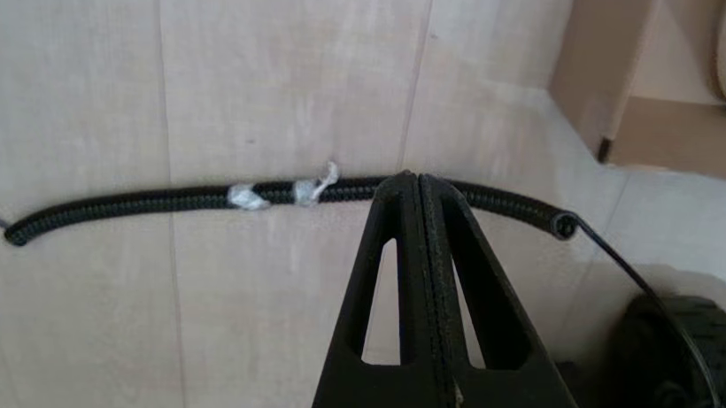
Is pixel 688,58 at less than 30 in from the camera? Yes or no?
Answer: yes
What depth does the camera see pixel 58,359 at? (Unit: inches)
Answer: It's about 26.5 in away.
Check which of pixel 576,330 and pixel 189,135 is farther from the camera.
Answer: Probably pixel 576,330.
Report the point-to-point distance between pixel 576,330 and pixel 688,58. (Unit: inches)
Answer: My estimate is 11.5 in.
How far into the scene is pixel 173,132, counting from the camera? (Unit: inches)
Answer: 19.9 in or so.
